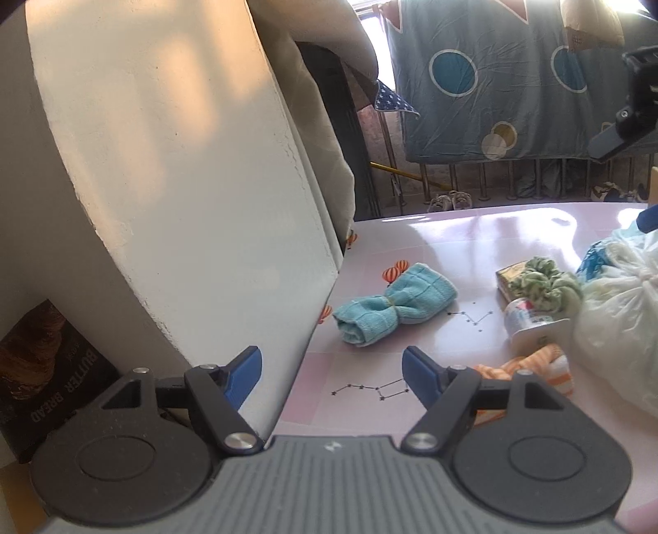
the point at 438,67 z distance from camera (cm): 102.1
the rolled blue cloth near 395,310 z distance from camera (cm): 34.2
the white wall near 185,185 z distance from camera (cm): 21.5
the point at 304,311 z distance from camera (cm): 38.7
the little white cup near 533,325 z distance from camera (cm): 22.7
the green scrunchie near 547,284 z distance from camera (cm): 24.1
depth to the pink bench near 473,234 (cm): 44.8
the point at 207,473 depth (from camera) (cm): 4.7
